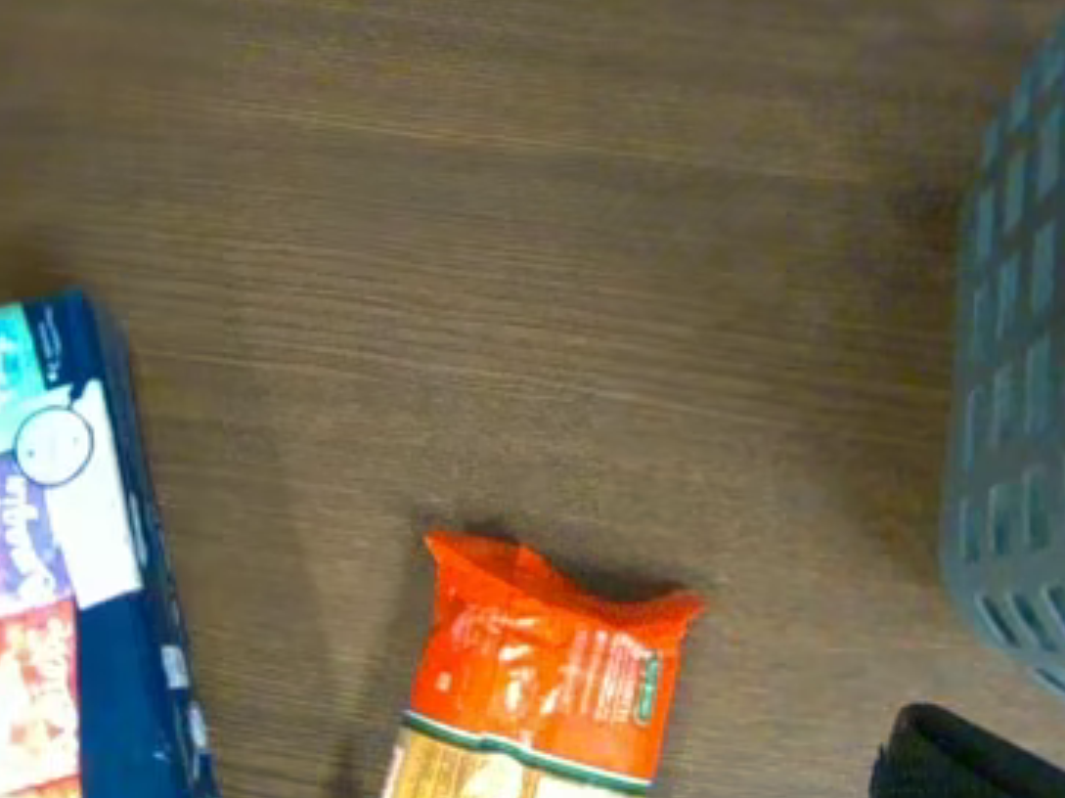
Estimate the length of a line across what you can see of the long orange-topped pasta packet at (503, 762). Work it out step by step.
Real span ≈ 8.1 cm
Endpoints: (400, 741), (644, 791)
Span in pixels = √((644 - 400)² + (791 - 741)²) = 249 px
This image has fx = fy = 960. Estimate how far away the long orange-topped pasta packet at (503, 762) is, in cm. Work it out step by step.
Depth = focal length · real span / span in pixels = 960 · 8.1 / 249 = 31.2 cm
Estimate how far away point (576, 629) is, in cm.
31.2
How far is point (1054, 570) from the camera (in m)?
0.24
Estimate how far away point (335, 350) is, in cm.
37.9
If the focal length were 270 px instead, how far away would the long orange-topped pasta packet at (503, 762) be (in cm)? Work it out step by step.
Depth = focal length · real span / span in pixels = 270 · 8.1 / 249 = 8.8 cm
